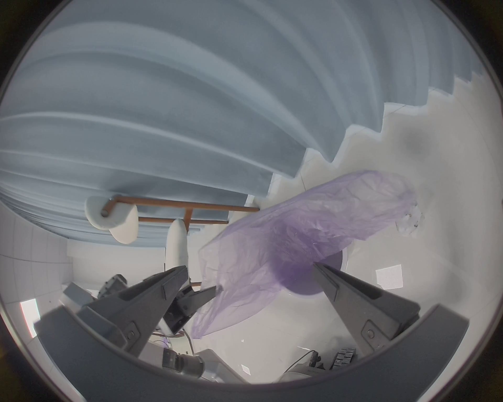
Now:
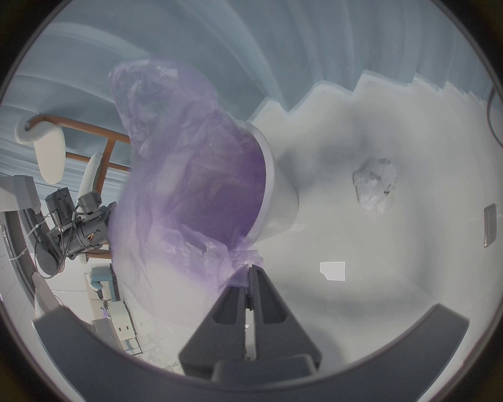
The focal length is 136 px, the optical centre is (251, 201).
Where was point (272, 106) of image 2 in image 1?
[313, 155]
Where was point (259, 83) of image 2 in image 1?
[301, 141]
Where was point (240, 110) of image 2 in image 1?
[290, 167]
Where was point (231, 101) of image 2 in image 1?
[283, 163]
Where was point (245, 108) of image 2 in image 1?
[294, 163]
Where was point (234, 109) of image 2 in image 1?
[286, 168]
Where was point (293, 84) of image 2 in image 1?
[332, 143]
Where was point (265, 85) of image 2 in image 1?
[307, 142]
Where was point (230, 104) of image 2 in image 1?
[283, 166]
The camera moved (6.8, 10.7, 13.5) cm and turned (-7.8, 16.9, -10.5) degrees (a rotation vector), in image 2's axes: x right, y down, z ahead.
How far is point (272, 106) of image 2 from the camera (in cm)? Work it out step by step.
In image 1: (313, 155)
Lens distortion: too large to triangulate
Depth ≈ 43.2 cm
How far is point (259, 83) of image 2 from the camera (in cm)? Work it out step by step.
In image 1: (301, 141)
Lens distortion: too large to triangulate
Depth ≈ 35.6 cm
